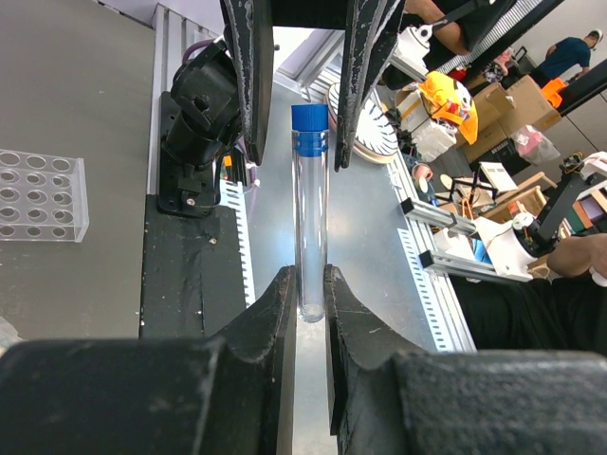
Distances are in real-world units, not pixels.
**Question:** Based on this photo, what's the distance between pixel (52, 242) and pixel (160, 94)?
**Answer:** It comes to 0.273 m.

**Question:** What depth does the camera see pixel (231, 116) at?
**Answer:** 0.384 m from the camera.

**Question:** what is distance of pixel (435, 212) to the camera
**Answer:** About 0.817 m from the camera.

